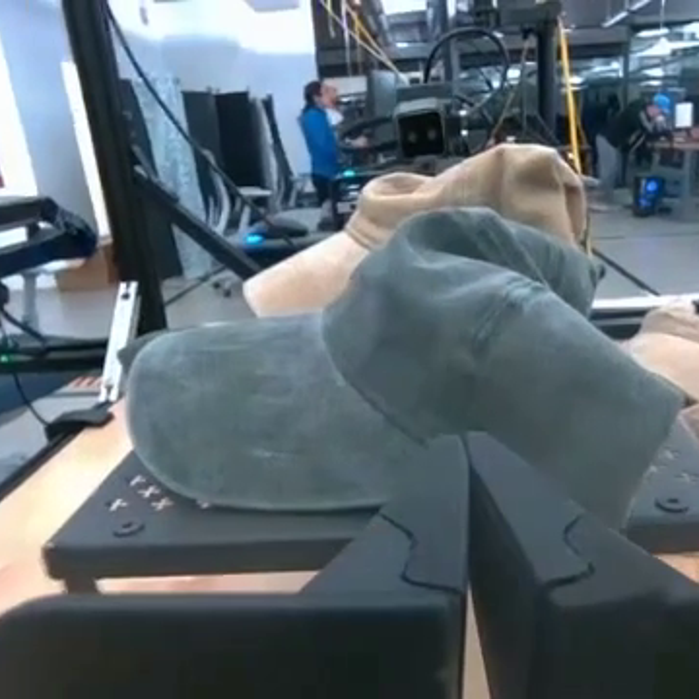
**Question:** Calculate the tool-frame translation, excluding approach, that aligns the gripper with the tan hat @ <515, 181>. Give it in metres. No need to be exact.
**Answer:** Right 0.04 metres, up 0.03 metres

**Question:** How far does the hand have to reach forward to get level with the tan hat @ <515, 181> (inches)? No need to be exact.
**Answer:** Approx. 9 inches

